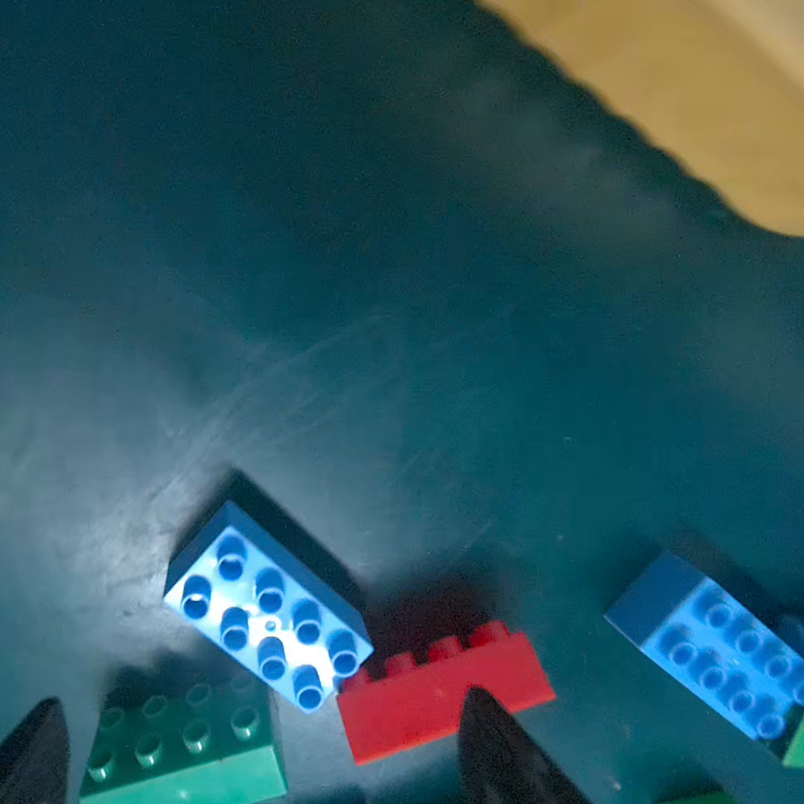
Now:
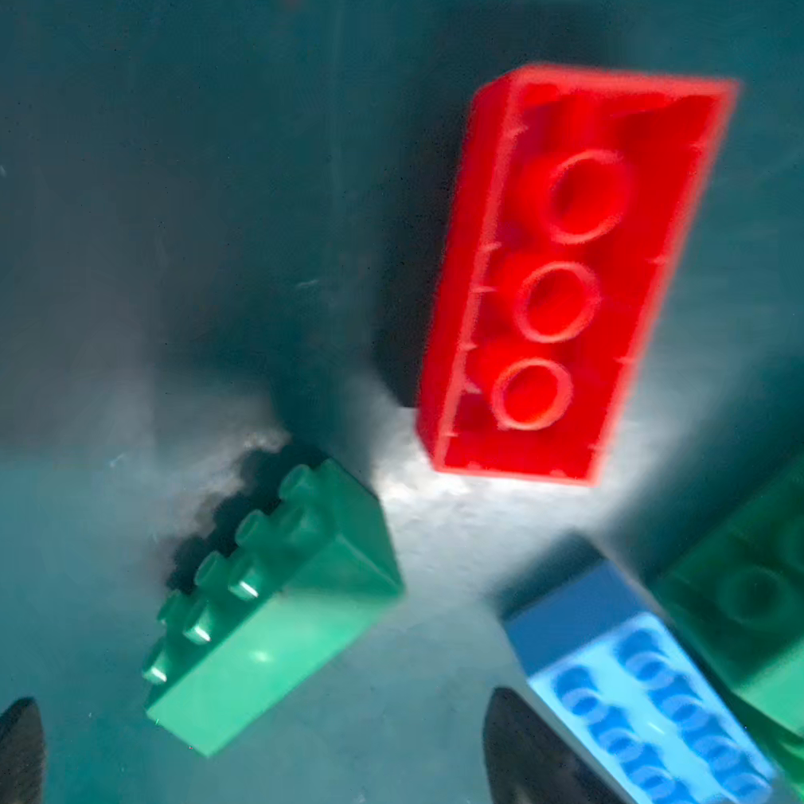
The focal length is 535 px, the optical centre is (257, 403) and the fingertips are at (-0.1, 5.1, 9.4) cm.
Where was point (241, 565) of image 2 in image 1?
[196, 726]
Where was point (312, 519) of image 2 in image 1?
[257, 723]
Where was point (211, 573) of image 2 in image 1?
[161, 713]
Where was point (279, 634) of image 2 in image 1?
[201, 784]
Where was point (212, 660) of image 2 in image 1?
[149, 783]
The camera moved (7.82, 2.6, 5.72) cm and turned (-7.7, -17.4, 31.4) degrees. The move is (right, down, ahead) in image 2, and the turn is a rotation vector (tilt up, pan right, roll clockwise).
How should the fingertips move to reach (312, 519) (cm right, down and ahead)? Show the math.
Same point in image 1: (257, 723)
Lens distortion: small, but non-square pixels can throw off triangulation
Estimated depth ≈ 10.9 cm
Right of the camera ≈ 1.1 cm
Down from the camera ≈ 2.2 cm
From the fingertips = (right, down, depth) − fingertips = (1.1, 2.2, 10.9) − (-0.1, 5.1, 9.4) = (1.2, -2.9, 1.5) cm
If I closed now, would that point be between the fingertips? no
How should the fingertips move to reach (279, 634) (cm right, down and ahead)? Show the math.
Same point in image 1: (201, 784)
Lens distortion: small, but non-square pixels can throw off triangulation
Estimated depth ≈ 11.2 cm
Right of the camera ≈ 0.4 cm
Down from the camera ≈ 4.5 cm
From the fingertips = (right, down, depth) − fingertips = (0.4, 4.5, 11.2) − (-0.1, 5.1, 9.4) = (0.5, -0.6, 1.8) cm
If I closed now, would that point be between the fingertips? no
